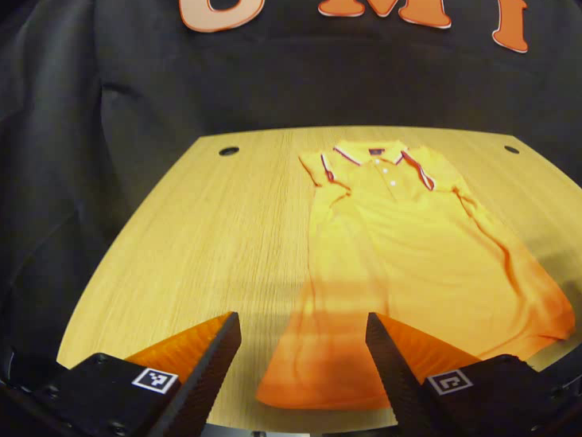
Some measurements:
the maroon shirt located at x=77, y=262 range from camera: not found
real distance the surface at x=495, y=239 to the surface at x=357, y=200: 8.4 in
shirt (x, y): x=414, y=253
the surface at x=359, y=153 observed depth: 19.8 in
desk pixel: x=176, y=236
